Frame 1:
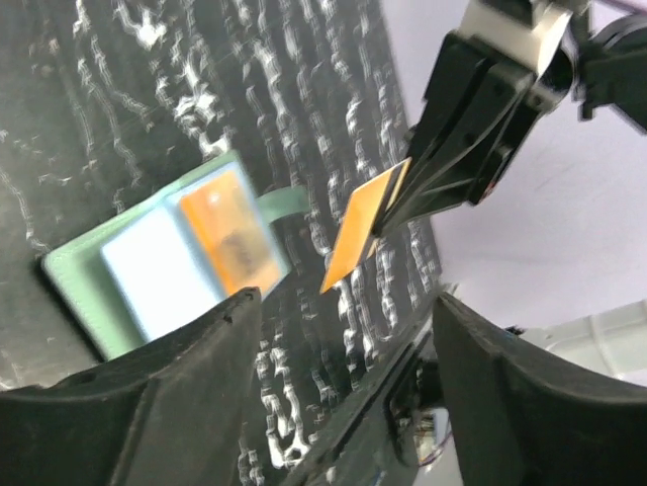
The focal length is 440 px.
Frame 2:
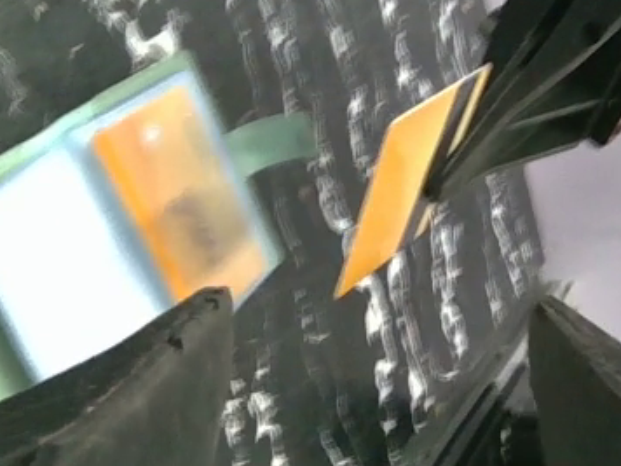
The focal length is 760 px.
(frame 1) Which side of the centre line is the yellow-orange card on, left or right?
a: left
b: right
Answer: a
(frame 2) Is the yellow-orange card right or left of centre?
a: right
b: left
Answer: b
